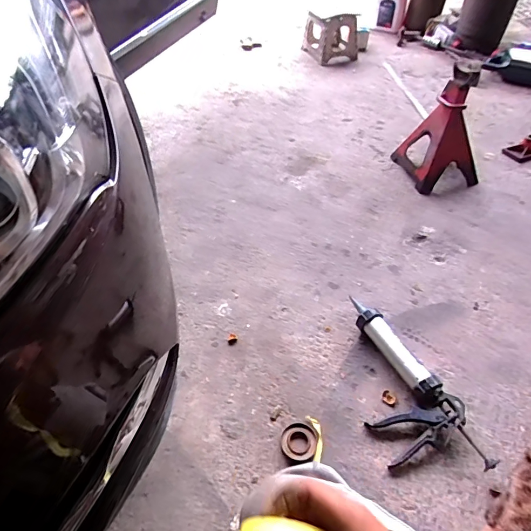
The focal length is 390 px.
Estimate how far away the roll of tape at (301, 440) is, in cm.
84.6
